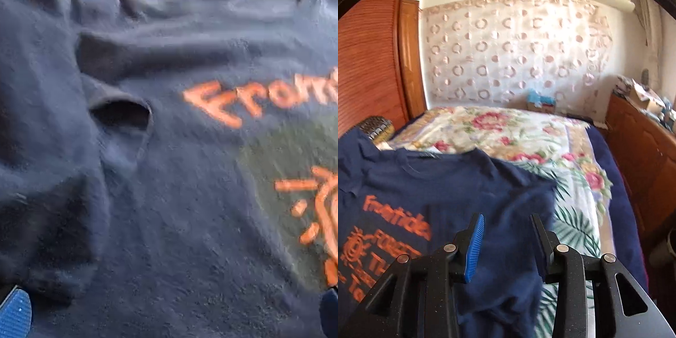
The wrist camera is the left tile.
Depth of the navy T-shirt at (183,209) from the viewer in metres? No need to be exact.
0.14 m.
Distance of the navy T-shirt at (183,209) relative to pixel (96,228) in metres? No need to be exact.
0.04 m.
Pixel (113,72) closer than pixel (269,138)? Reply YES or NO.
NO.
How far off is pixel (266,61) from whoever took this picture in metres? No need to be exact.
0.21 m.
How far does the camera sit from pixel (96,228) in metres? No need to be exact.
0.12 m.
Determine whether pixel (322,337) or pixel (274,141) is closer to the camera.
Pixel (322,337).
